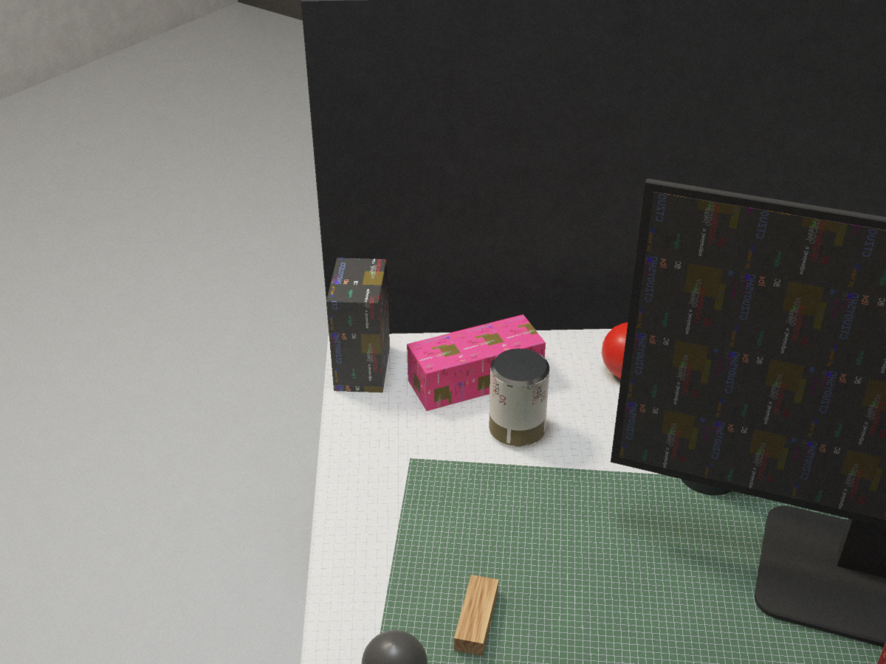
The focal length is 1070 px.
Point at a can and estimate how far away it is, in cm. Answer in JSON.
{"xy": [518, 397], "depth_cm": 132.8}
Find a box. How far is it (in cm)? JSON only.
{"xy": [359, 324], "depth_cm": 140.2}
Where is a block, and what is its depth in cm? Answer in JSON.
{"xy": [476, 615], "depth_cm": 114.4}
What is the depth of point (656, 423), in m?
1.17
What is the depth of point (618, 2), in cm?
140.4
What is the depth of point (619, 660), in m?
1.12
